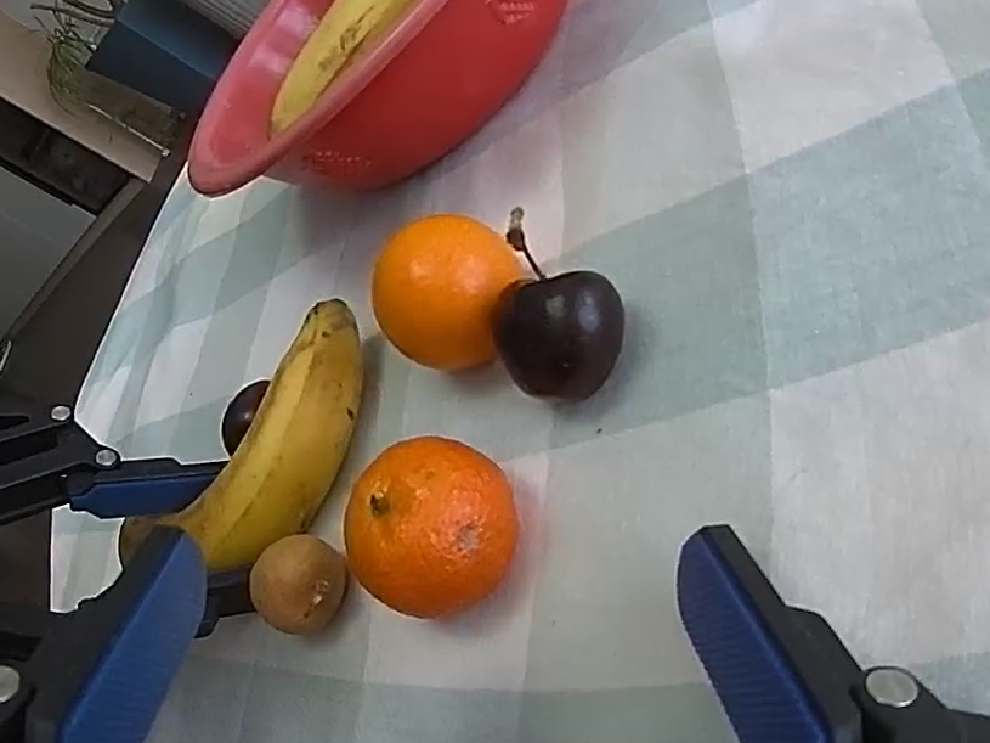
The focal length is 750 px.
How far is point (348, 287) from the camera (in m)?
0.267
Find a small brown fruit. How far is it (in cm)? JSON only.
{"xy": [301, 572], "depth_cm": 18.3}
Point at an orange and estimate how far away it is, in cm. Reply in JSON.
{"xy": [430, 517], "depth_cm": 14.5}
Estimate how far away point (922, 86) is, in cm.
12.4
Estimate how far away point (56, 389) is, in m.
2.869
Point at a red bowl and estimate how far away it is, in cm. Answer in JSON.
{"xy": [470, 40], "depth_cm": 20.4}
